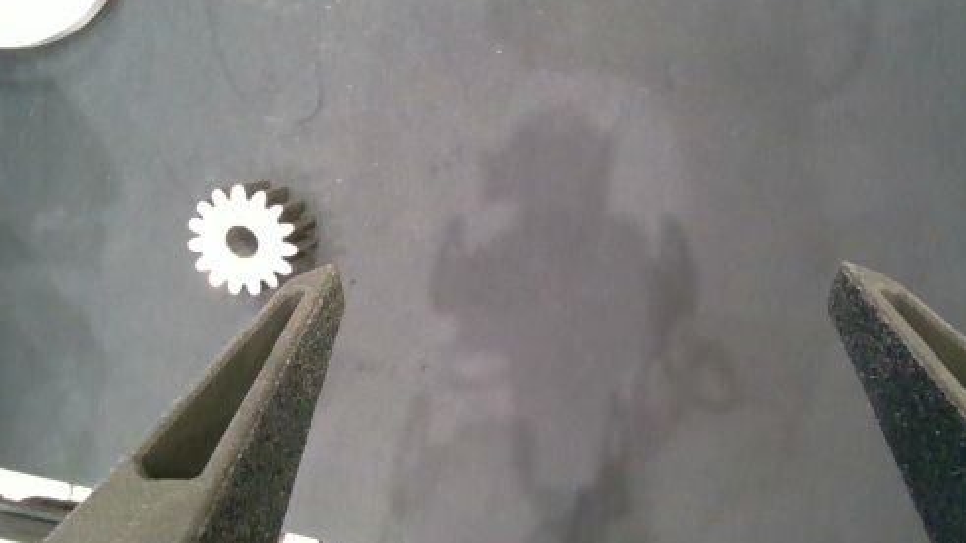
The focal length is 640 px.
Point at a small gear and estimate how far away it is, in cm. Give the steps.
Pixel: (250, 242)
Edge pixels: (207, 270), (289, 200)
Apparent span = sqrt((289 - 207)**2 + (270 - 200)**2) = 108 px
True span ~ 5.1 cm
Depth = focal length * true span / apparent span = 640 * 5.1 / 108 = 30.2 cm
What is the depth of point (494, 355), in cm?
33.8
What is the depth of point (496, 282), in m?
0.33
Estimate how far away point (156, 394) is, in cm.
34.8
